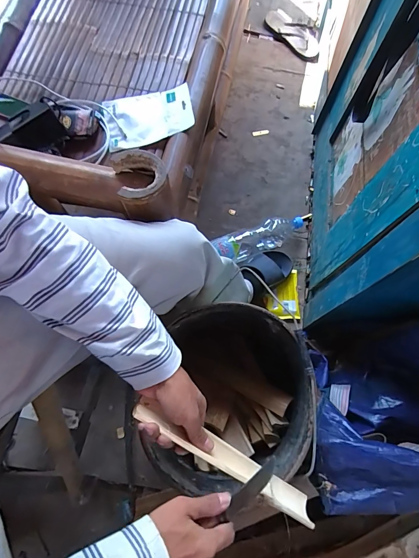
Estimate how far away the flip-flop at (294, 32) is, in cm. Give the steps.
Opposite edges: (267, 13), (318, 55)
True size: about 25.9 cm
Size in pixels = sqrt((318 - 267)^2 + (55 - 13)^2) = 66 px
Focal length: about 320 px
Depth = focal length * true size / size in pixels = 320 * 25.9 / 66 = 125.6 cm
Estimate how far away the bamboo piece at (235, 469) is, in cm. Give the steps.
Opposite edges: (134, 410), (314, 524)
True size: about 28.2 cm
Size in pixels = sqrt((314 - 134)^2 + (524 - 410)^2) = 213 px
Depth = focal length * true size / size in pixels = 320 * 28.2 / 213 = 42.4 cm
